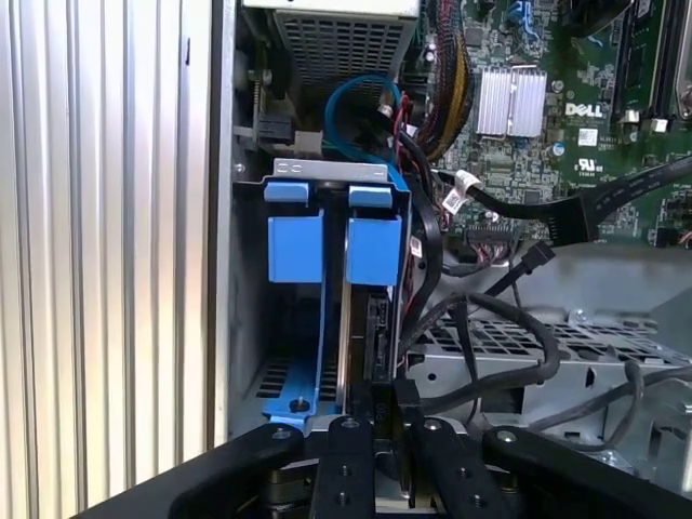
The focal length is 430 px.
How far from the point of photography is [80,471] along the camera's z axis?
1.126 feet

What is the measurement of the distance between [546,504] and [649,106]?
294 millimetres

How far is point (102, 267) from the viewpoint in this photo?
32.3 cm

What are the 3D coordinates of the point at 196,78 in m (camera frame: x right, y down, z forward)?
(-0.110, -0.136, 0.310)

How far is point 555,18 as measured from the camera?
0.933 ft

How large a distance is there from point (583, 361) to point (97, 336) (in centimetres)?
33.9

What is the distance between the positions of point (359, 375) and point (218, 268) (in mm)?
73

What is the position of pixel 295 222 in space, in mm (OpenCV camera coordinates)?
(-20, -16, 166)

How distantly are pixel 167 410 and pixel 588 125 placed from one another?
0.380 meters

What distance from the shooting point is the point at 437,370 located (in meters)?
0.235

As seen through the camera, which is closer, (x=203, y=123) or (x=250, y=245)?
(x=250, y=245)

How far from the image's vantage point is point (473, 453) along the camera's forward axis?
0.098m

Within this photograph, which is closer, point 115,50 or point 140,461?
point 115,50

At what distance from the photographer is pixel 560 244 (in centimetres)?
13.3

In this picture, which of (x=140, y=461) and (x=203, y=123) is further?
(x=140, y=461)

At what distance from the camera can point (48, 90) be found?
307mm

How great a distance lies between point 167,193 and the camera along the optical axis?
31.8 centimetres

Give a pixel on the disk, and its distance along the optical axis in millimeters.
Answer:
(373, 249), 168 millimeters

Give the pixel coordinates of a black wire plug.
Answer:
(402, 393)
